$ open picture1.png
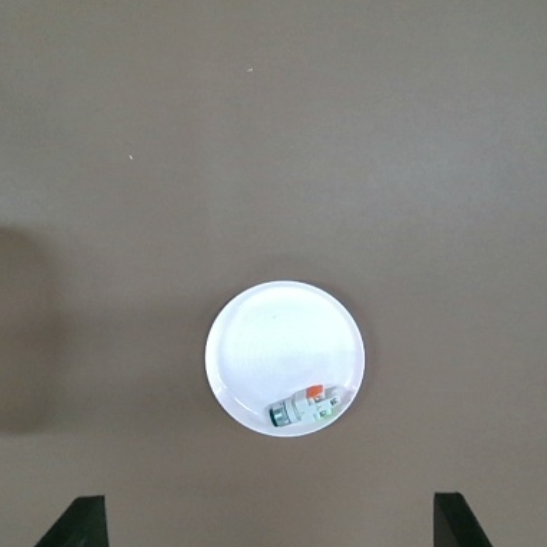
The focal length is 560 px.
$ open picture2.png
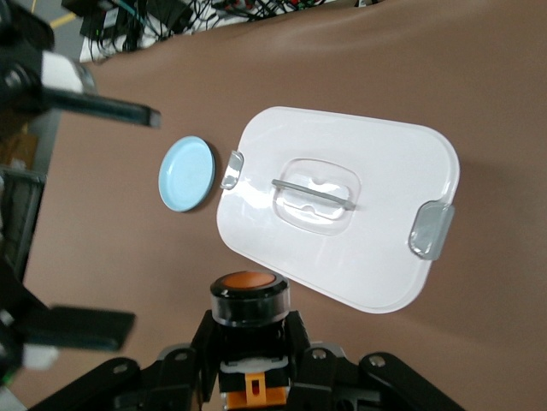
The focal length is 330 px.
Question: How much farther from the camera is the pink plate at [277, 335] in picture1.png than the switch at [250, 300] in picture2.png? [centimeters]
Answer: 52.4 cm

